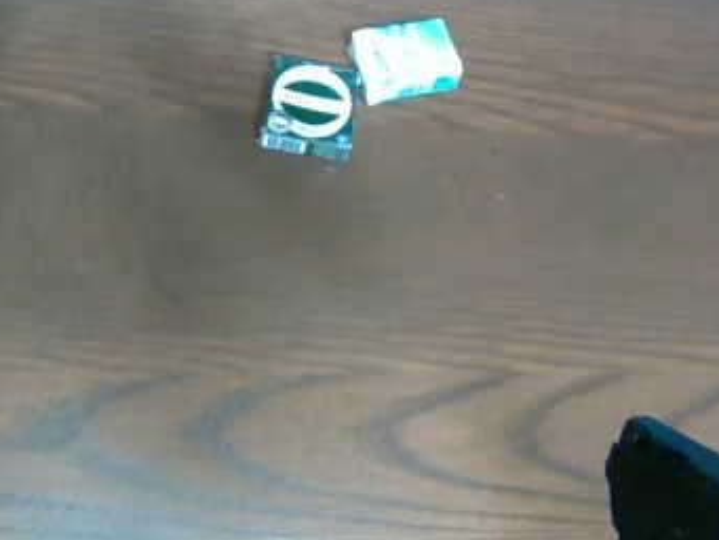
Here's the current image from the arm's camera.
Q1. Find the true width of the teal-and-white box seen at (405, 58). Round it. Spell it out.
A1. Five centimetres

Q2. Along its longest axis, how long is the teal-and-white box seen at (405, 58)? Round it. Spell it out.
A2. Eight centimetres

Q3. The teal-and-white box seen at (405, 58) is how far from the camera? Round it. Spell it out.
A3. Forty-nine centimetres

